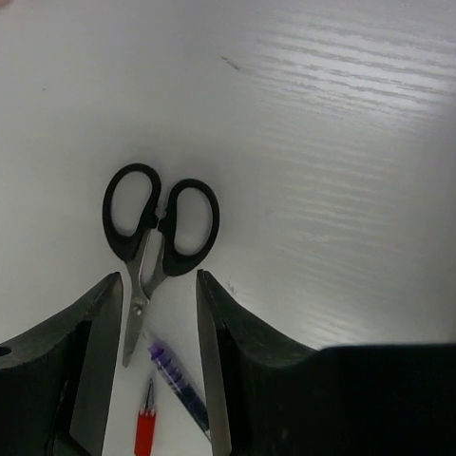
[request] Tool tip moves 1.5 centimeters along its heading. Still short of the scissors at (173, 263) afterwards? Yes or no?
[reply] yes
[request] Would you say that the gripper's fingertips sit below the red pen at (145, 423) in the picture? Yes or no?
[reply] no
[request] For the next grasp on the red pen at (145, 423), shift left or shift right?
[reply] left
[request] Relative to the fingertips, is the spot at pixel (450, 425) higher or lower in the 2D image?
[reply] lower
